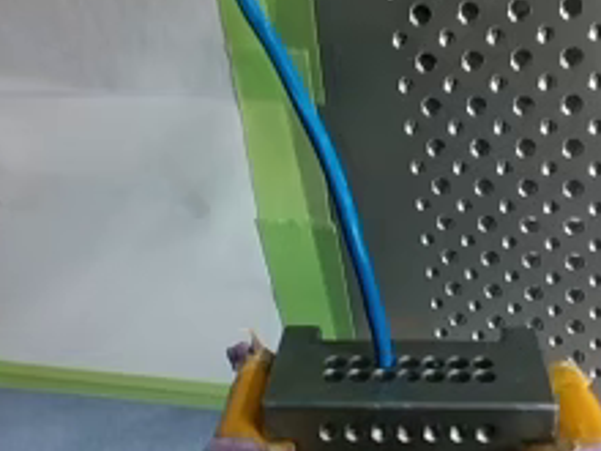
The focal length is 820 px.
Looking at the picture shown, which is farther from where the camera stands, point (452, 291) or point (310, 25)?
point (452, 291)

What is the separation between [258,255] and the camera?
1.454 feet

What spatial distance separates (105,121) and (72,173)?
47 mm

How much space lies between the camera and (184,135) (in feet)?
1.364

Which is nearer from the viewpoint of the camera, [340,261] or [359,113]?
[359,113]

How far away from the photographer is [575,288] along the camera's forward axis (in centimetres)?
38.2

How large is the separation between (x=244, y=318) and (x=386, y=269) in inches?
3.99

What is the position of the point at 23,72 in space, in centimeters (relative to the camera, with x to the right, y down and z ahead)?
(-14.0, -7.7, 44.5)

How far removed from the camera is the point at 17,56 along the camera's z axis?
441 mm

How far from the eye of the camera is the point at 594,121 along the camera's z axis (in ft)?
1.096

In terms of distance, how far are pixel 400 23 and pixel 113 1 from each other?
0.135 m

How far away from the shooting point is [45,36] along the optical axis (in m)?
0.425

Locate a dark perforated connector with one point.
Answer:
(405,378)

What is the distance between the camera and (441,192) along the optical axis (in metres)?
0.380

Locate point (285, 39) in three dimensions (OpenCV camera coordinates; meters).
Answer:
(-0.006, -0.080, 0.364)

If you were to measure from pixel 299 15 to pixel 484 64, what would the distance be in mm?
81

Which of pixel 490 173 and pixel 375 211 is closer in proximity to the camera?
pixel 490 173

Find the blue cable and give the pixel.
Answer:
(326,157)

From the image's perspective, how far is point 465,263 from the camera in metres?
0.397
